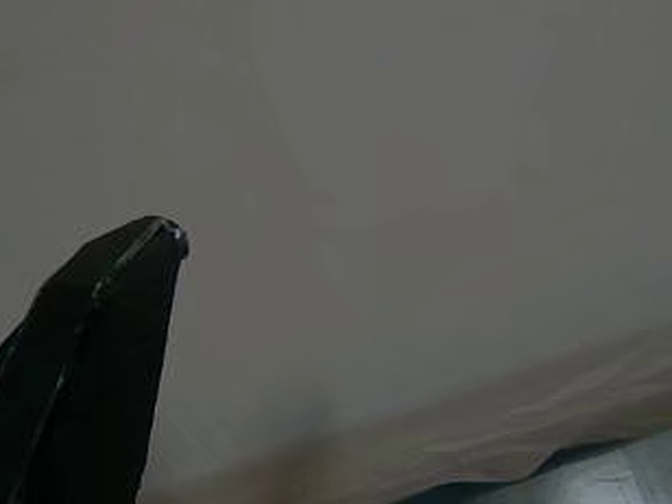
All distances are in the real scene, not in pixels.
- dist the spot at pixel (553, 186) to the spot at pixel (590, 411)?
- 8.5 centimeters
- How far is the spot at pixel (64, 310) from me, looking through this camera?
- 8.5 centimeters
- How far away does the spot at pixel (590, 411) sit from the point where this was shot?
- 33.8 centimeters
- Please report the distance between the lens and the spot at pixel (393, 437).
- 33.3 centimeters
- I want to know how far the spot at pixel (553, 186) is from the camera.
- 34.4 centimeters
